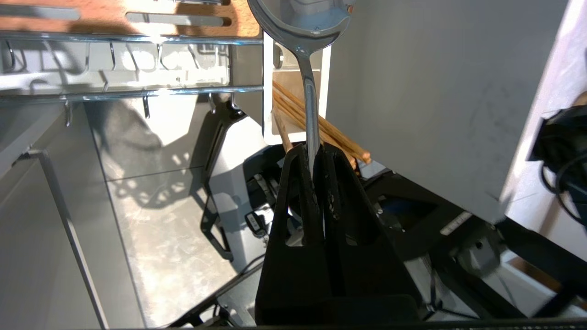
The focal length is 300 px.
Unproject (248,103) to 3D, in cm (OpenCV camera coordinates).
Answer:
(-5.5, -8.3, 37.3)

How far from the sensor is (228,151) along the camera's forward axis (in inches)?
27.27

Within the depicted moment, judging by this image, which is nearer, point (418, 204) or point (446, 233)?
point (446, 233)

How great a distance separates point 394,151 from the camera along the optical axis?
33.0cm

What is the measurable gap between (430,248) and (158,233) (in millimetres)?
889

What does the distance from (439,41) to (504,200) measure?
0.146m

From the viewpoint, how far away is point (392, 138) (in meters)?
0.331

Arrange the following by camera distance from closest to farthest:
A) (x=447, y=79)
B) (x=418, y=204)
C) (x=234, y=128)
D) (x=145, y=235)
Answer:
(x=447, y=79)
(x=418, y=204)
(x=234, y=128)
(x=145, y=235)

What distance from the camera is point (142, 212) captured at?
0.913 m

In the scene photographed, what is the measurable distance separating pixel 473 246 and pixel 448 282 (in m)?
0.043

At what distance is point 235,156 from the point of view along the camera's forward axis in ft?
2.312

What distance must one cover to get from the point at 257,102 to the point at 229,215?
0.474 metres

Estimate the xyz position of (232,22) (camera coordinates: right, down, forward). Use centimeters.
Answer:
(-5.9, -14.4, 29.0)

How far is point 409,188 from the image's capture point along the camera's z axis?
47.4 cm

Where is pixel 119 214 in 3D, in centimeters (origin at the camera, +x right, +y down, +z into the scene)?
(-51.4, 13.5, 88.3)

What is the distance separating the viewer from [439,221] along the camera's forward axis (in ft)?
1.101

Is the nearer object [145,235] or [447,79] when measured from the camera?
[447,79]

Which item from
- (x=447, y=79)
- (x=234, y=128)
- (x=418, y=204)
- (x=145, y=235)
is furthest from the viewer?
(x=145, y=235)

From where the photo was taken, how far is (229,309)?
1.590ft

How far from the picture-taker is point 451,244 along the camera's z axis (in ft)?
0.970

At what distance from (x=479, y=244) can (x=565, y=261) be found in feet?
0.215
